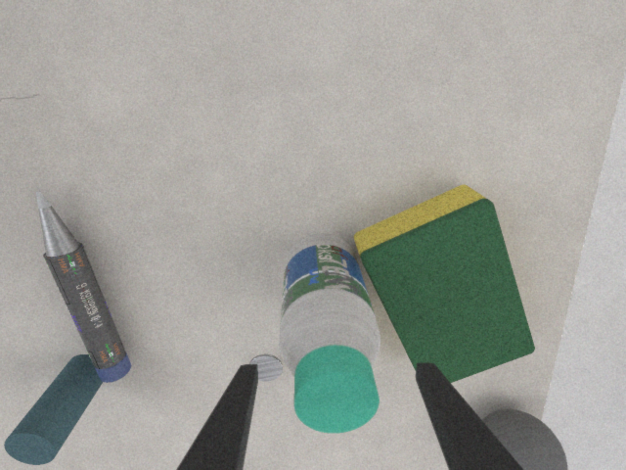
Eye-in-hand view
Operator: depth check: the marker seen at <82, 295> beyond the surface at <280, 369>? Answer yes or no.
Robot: No.
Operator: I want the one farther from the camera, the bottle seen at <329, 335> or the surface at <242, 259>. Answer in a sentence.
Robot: Between the bottle seen at <329, 335> and the surface at <242, 259>, the object deeper in the scene is the surface at <242, 259>.
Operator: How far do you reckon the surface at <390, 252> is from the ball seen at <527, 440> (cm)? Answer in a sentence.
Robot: The real-world distance between the surface at <390, 252> and the ball seen at <527, 440> is approximately 16.9 centimetres.
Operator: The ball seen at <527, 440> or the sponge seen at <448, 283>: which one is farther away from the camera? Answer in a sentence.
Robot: Depth comparison of the ball seen at <527, 440> and the sponge seen at <448, 283>: the farther is the ball.
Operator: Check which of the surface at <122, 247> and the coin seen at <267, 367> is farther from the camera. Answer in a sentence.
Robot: Of the surface at <122, 247> and the coin seen at <267, 367>, the more remote from the camera is the coin seen at <267, 367>.
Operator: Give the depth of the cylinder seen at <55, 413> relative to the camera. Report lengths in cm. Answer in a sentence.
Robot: The distance from the camera to the cylinder seen at <55, 413> is 19.6 centimetres.
